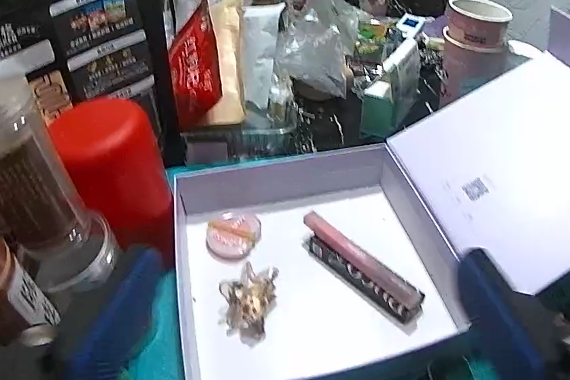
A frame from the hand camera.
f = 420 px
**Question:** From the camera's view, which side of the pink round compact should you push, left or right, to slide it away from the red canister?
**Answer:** Left

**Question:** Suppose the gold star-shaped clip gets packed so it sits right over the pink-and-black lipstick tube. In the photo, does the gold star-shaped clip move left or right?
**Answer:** Right

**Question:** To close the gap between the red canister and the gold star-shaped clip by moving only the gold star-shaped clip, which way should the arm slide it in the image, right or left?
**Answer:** Left

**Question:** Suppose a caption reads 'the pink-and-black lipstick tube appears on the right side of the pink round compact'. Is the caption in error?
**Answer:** No

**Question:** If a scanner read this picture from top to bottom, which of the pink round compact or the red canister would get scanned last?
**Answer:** The pink round compact

